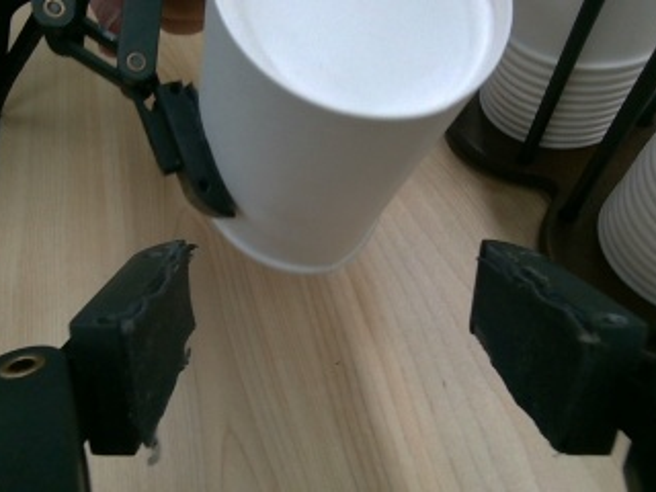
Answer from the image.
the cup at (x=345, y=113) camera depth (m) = 0.079
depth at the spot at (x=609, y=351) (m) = 0.069
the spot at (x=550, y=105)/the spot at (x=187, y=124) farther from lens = spot at (x=550, y=105)
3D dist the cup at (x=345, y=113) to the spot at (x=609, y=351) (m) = 0.056
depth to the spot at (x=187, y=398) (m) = 0.198
